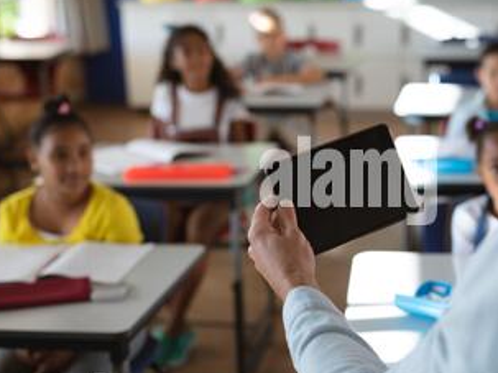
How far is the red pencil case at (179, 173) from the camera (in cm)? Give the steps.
Edges: (123, 173), (236, 170)
Physical span ~ 38.6 cm
Span in pixels = sqrt((236 - 123)**2 + (173 - 170)**2) = 113 px
Focal length ~ 940 px
Depth = focal length * physical span / span in pixels = 940 * 38.6 / 113 = 321.1 cm
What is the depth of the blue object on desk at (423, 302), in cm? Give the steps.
Edges: (394, 300), (449, 300)
Physical span ~ 11.0 cm
Span in pixels = 449 - 394 = 55 px
Depth = focal length * physical span / span in pixels = 940 * 11.0 / 55 = 188.0 cm
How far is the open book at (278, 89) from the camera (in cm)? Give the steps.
Edges: (247, 88), (302, 90)
Physical span ~ 29.0 cm
Span in pixels = sqrt((302 - 247)**2 + (90 - 88)**2) = 55 px
Depth = focal length * physical span / span in pixels = 940 * 29.0 / 55 = 495.6 cm
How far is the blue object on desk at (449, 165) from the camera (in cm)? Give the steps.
Edges: (417, 164), (474, 164)
Physical span ~ 19.5 cm
Span in pixels = 474 - 417 = 57 px
Depth = focal length * physical span / span in pixels = 940 * 19.5 / 57 = 321.6 cm
